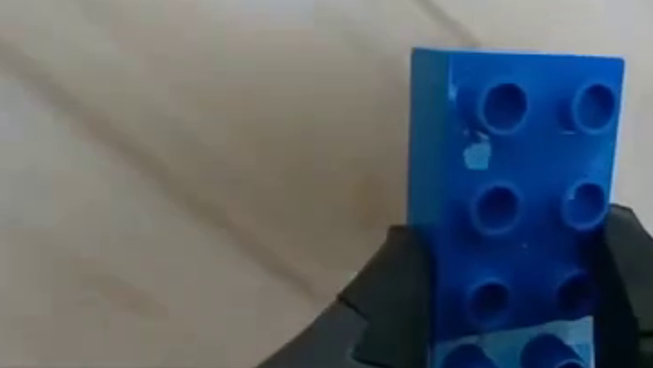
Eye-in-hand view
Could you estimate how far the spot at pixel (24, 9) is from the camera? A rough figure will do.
Approximately 0.13 m.
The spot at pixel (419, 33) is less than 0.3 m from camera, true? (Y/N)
Y
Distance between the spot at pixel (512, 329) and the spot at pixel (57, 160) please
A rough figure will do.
roughly 0.10 m
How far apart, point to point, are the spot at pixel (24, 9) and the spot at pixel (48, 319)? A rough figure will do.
Around 0.07 m.
